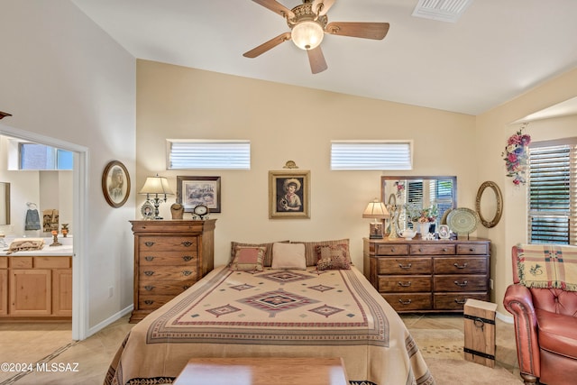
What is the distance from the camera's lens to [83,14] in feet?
10.9

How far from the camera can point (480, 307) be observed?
2.74 m

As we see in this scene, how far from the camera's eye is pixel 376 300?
256 centimetres

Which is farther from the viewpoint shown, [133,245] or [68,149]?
[133,245]

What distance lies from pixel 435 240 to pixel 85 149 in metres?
4.27

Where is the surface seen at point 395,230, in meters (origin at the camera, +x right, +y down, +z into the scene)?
(1.47, 0.52, 4.23)

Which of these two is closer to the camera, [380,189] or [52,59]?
[52,59]

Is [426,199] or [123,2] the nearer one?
[123,2]

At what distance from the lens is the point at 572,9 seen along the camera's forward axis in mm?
2178

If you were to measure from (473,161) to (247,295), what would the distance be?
12.1 ft

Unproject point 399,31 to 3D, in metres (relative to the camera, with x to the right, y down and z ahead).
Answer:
(0.99, -1.43, 2.73)

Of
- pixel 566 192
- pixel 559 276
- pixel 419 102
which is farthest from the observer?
pixel 419 102

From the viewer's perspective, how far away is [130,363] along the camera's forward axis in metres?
1.99

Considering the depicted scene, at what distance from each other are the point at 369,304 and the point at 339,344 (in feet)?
1.78

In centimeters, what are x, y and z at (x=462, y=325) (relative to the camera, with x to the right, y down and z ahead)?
(204, 156, 361)

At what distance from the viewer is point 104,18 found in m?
3.40

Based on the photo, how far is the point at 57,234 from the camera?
403 cm

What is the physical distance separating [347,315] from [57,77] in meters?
3.42

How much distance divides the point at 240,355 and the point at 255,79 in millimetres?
3574

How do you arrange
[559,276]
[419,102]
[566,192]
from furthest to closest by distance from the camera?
[419,102]
[566,192]
[559,276]

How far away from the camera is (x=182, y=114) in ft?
14.3

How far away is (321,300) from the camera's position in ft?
8.48

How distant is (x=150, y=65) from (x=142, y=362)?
12.8ft
